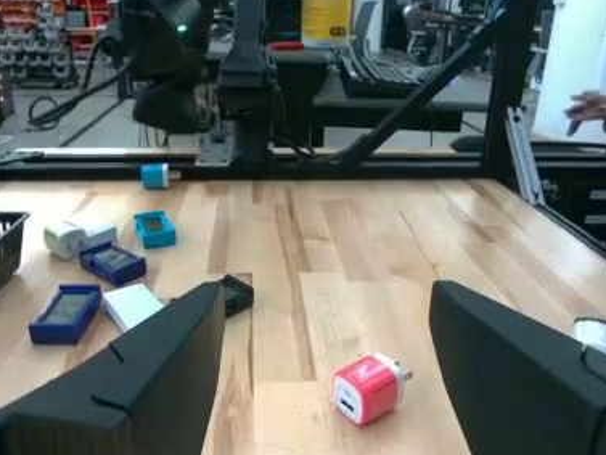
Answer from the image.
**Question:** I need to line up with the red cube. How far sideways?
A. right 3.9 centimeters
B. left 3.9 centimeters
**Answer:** A

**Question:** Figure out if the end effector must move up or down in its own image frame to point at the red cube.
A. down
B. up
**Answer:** A

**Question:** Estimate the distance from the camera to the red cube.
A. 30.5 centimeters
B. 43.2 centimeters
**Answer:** A

